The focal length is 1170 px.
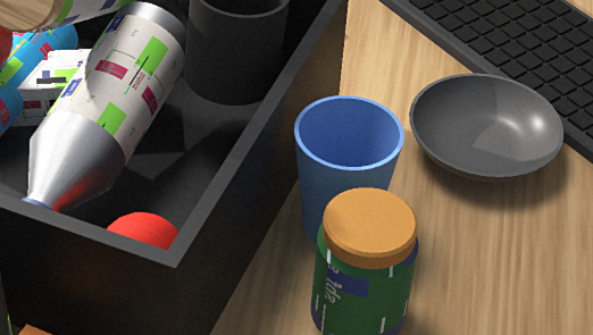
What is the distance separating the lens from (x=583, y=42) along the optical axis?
3.326ft

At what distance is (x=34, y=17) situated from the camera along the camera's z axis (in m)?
0.774

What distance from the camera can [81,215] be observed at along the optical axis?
2.815ft

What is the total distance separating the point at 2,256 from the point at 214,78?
0.204m

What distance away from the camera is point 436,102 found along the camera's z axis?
948 millimetres

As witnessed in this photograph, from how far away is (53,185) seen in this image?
792 mm

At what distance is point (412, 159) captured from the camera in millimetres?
923

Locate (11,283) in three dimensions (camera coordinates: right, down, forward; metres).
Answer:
(-0.185, 0.075, 0.753)

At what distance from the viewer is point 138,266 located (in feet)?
2.256

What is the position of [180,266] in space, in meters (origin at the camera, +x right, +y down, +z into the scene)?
(-0.068, 0.058, 0.682)

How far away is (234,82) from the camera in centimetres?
84.0

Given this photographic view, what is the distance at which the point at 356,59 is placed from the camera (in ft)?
3.304

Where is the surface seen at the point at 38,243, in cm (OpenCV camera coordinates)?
(-15.8, 4.7, 71.2)
